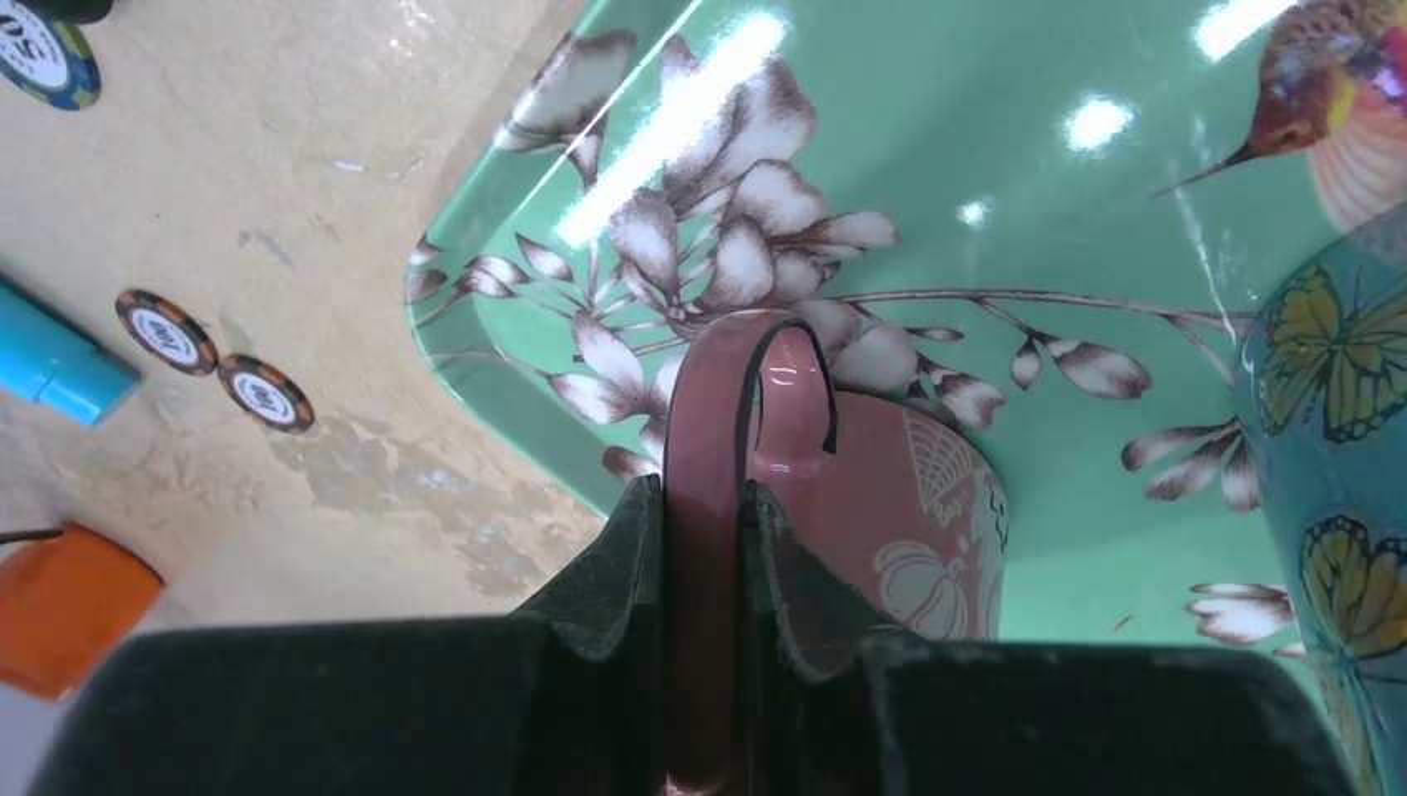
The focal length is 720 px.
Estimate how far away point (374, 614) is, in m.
0.42
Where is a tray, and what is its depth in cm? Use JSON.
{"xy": [1027, 183], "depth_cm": 13.9}
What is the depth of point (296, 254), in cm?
22.4
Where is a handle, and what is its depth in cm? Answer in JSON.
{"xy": [725, 357], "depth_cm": 11.8}
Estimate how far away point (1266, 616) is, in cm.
20.1
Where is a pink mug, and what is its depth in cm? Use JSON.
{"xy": [886, 488], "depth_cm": 16.2}
